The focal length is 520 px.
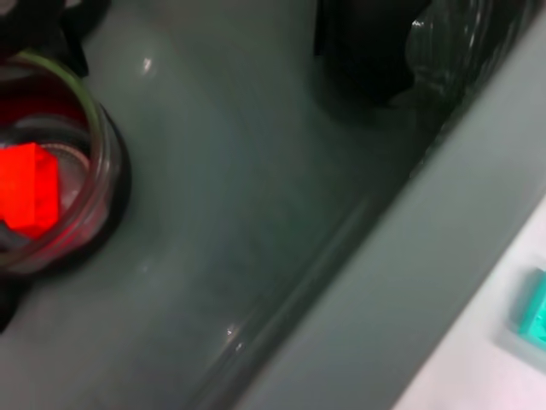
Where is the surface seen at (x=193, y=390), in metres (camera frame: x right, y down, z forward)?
(-0.027, 0.066, 0.189)

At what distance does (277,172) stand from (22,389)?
123 mm

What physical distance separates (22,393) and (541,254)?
201 millimetres

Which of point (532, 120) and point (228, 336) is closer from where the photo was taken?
point (532, 120)

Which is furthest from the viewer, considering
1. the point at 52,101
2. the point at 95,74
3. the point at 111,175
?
the point at 95,74

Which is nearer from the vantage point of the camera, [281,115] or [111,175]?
[111,175]

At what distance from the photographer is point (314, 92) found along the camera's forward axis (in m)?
0.21

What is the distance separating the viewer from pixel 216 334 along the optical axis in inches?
7.58

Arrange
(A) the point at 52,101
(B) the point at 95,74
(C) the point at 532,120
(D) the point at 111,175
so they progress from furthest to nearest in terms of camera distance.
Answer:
(B) the point at 95,74, (A) the point at 52,101, (D) the point at 111,175, (C) the point at 532,120

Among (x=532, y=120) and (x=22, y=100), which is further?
(x=22, y=100)

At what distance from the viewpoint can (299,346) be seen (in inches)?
1.86

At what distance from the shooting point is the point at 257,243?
199mm

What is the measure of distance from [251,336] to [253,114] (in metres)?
0.09

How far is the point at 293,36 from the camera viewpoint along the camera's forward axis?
0.22 meters

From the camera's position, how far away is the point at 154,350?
0.19 m

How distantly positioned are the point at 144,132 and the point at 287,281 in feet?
0.27

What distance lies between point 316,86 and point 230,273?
0.274ft

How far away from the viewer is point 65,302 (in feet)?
0.64

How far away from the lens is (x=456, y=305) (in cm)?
4.8

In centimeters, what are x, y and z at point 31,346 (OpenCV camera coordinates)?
(-8.6, 5.1, 19.3)

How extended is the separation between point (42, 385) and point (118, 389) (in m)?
0.03

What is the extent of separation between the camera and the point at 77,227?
0.15 meters

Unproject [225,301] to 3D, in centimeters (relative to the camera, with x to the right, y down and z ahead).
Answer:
(-1.6, 3.5, 19.5)
